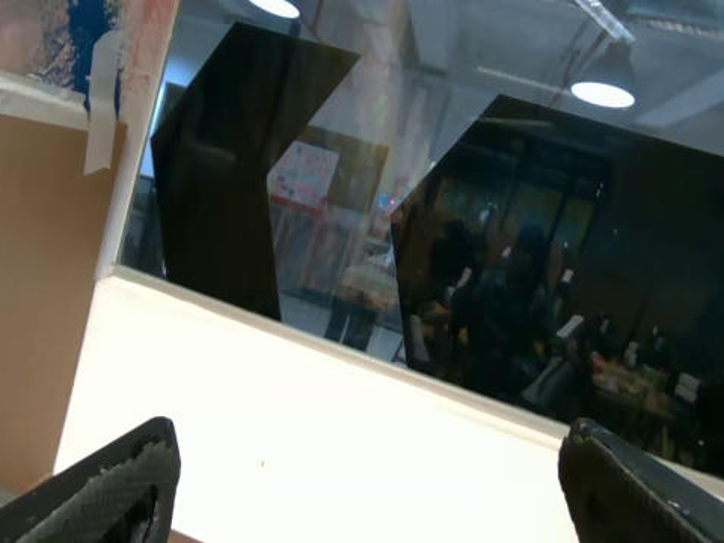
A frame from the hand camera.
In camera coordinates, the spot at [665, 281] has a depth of 0.672 m.
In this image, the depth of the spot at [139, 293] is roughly 0.773 m.
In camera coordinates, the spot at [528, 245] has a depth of 0.699 m.
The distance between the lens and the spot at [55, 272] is 0.686 m.
